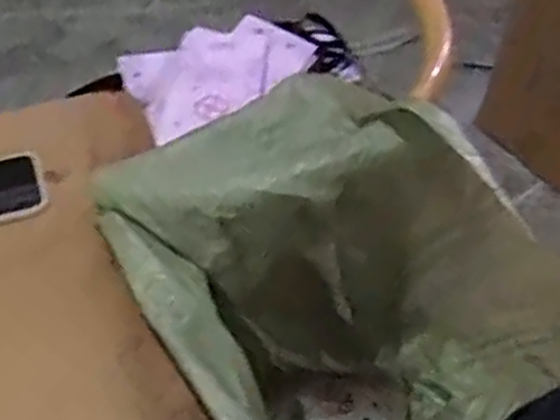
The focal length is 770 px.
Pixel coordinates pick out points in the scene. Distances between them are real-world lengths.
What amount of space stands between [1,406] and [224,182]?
291 mm

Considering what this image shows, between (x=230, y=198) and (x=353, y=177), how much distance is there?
12.8cm

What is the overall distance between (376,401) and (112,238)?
0.50m

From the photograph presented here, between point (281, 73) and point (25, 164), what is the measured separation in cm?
37.3

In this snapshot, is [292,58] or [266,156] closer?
[266,156]

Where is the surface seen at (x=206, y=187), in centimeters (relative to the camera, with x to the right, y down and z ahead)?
(-7.0, -2.2, 75.5)

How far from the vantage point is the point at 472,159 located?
719mm

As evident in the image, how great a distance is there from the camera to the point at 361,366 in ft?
3.39

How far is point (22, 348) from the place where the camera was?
29.08 inches

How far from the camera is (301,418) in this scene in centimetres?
106.5

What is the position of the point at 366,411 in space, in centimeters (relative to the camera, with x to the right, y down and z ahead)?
(12.3, 28.5, 108.1)

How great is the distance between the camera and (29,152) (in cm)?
83.7

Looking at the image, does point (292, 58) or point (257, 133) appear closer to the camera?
point (257, 133)

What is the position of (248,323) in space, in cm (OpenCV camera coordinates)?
(-3.9, 14.2, 97.4)

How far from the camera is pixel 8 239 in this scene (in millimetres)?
756

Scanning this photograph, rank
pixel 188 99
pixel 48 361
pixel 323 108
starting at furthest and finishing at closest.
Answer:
pixel 188 99
pixel 323 108
pixel 48 361

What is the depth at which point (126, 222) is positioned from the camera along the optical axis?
766mm

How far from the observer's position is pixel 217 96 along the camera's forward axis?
98.4 centimetres

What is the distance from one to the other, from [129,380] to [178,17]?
1.19 m

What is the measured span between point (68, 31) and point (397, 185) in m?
1.17

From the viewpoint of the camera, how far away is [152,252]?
2.489ft

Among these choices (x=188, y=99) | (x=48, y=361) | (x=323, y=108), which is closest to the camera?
(x=48, y=361)
